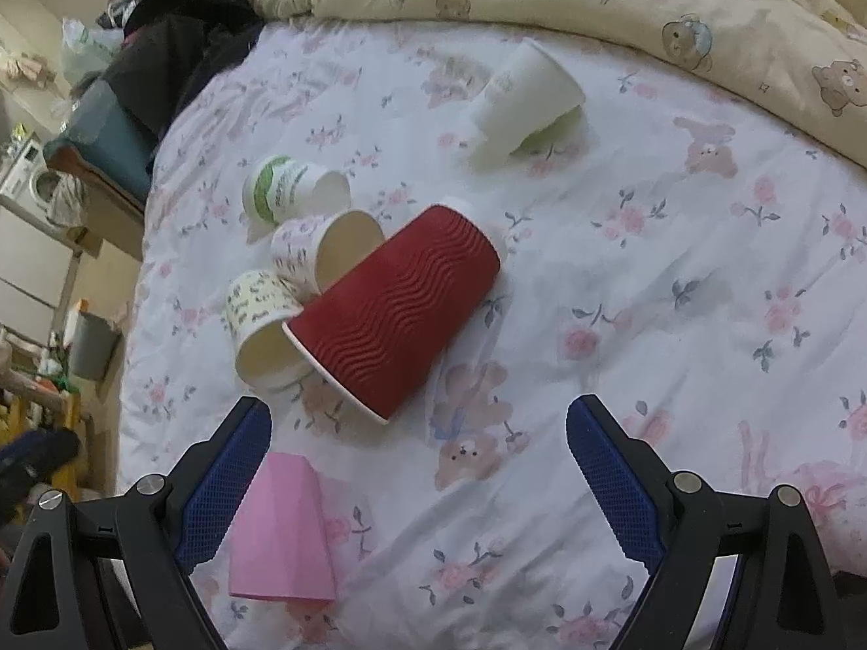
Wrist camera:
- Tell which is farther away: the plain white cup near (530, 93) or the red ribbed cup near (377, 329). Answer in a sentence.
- The plain white cup is farther.
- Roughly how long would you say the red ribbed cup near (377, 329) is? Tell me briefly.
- Around 11.8 centimetres, longest side.
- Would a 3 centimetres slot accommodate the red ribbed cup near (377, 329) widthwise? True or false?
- false
